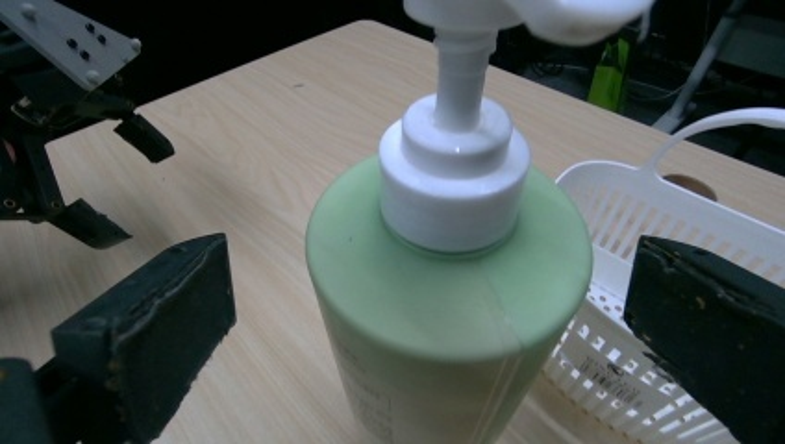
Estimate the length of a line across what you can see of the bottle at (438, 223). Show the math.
True span ≈ 7.7 cm
Edge pixels: (308, 263), (558, 188)
Apparent span = √((558 - 308)² + (263 - 188)²) = 261 px
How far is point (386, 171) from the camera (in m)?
0.094
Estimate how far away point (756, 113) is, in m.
0.193
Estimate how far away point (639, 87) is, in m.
1.691
